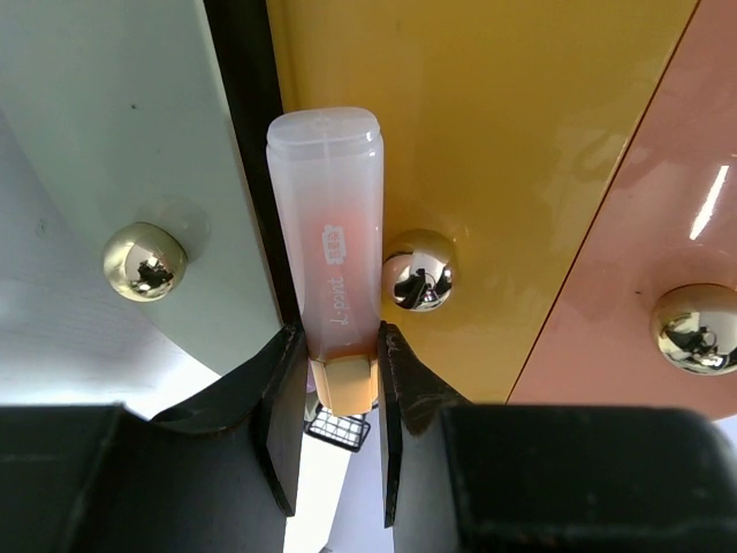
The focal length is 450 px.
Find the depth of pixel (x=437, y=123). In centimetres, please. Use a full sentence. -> The depth at pixel (x=437, y=123) is 10.1 centimeters.
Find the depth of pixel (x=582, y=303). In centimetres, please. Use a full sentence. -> The depth at pixel (x=582, y=303) is 12.8 centimeters.
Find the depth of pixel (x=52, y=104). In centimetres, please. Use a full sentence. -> The depth at pixel (x=52, y=104) is 10.0 centimeters.
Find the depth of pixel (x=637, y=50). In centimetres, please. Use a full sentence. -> The depth at pixel (x=637, y=50) is 8.0 centimeters.
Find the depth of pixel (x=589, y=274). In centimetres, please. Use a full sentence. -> The depth at pixel (x=589, y=274) is 12.0 centimeters.
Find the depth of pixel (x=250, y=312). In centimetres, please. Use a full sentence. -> The depth at pixel (x=250, y=312) is 14.3 centimeters.
